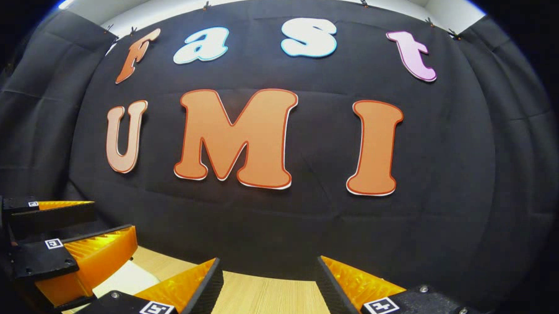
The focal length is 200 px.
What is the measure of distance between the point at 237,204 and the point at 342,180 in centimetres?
30.4

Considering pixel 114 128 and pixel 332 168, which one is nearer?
pixel 332 168

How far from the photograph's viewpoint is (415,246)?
0.492m

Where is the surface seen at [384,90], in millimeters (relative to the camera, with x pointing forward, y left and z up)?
(501, -314, 230)

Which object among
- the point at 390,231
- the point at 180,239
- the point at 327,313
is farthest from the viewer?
the point at 180,239

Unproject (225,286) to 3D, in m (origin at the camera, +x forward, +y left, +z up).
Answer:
(0.474, 0.163, -0.456)

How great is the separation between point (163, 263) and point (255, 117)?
65.7 centimetres

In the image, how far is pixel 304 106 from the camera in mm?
520

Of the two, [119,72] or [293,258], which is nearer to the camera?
[293,258]

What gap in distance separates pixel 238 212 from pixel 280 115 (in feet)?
1.091

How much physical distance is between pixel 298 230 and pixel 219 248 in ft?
0.884

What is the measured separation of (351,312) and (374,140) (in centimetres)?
51.6

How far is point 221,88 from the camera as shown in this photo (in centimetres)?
54.9

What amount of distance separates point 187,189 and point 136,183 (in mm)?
230

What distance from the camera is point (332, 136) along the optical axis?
51.3 cm

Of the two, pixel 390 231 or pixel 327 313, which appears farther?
pixel 390 231

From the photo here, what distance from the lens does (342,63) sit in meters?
0.517

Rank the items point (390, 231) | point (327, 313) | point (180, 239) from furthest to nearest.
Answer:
point (180, 239)
point (390, 231)
point (327, 313)

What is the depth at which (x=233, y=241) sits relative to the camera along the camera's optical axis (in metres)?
0.549

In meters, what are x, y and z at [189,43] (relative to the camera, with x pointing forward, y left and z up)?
(0.589, 0.333, 0.514)

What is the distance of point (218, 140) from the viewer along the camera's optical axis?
0.537 meters

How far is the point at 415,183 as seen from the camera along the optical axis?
0.493m

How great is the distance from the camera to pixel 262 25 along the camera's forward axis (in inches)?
21.99
